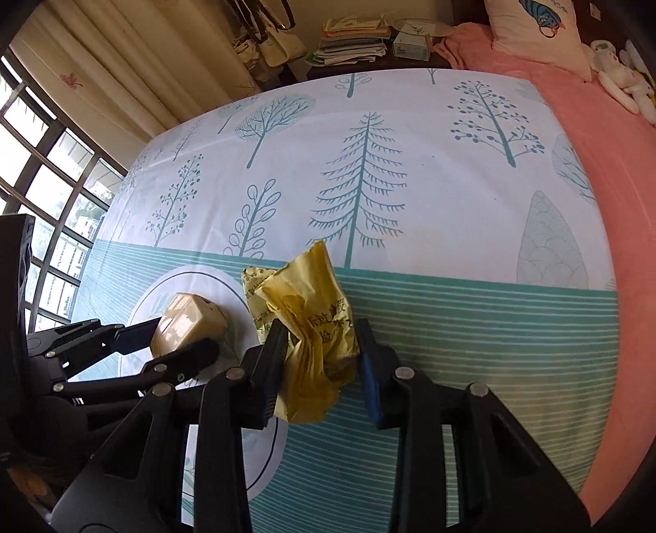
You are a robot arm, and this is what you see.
Would you say the point at (x=336, y=200) is behind the crumpled yellow wrapper located at (x=308, y=328), depth-wise, from the camera's view? Answer: Yes
I'm trying to tell which is farther from the camera, the point at (x=450, y=168) or the point at (x=468, y=253). Answer: The point at (x=450, y=168)
the depth at the point at (x=437, y=160) in cm? A rough figure will do. Don't use digits. Answer: Fifteen centimetres
distance from camera to the point at (x=512, y=230) in cm? A rough figure will do. Don't use digits. Answer: Twelve centimetres
How far is the point at (x=437, y=160) located from the crumpled yellow wrapper located at (x=308, y=328) in cm? A rough figure will do. Don't use digits. Answer: Fourteen centimetres
Estimate how far from the lens the point at (x=416, y=99) is. Measure in cm. A rough figure will do. Don't use digits. Answer: Nineteen centimetres
Q: distance between the point at (x=512, y=230) and the point at (x=336, y=200) in cm? A rough figure will do. Don't use digits. Answer: Twelve centimetres
